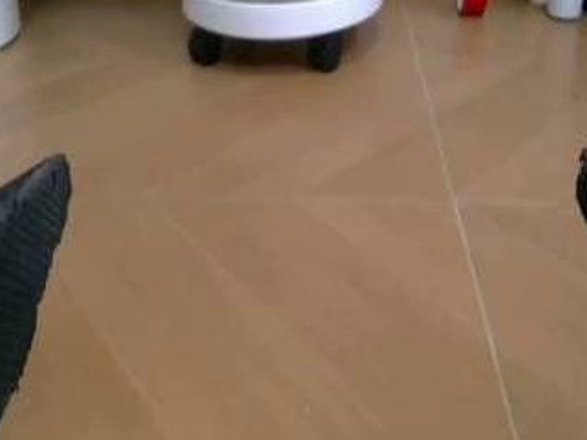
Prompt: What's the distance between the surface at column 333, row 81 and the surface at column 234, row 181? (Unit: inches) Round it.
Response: Straight line: 12 inches.

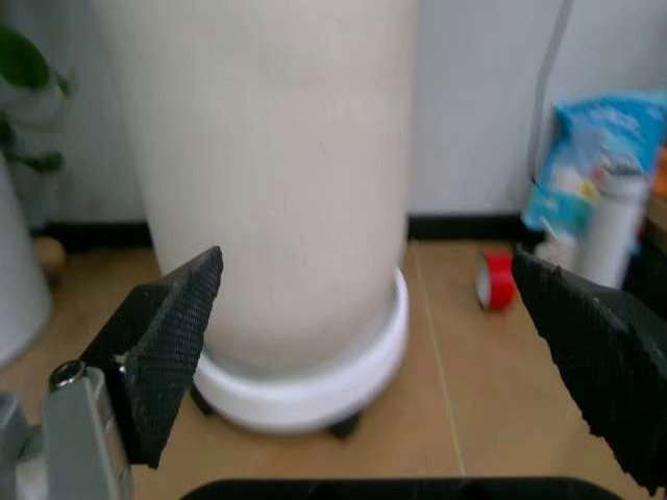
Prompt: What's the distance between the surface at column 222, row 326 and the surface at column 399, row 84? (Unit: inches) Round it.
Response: Straight line: 12 inches.

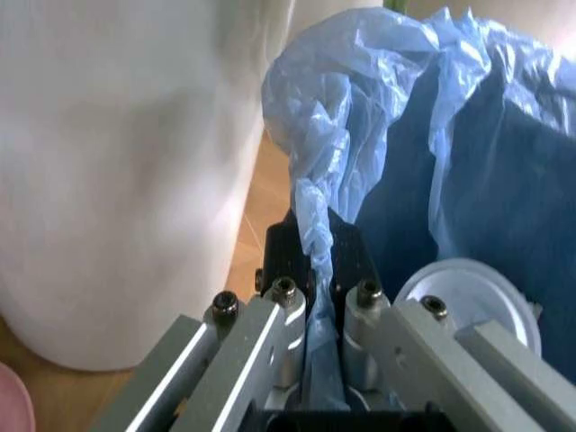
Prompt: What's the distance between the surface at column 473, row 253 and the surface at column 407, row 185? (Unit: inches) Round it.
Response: Straight line: 3 inches.

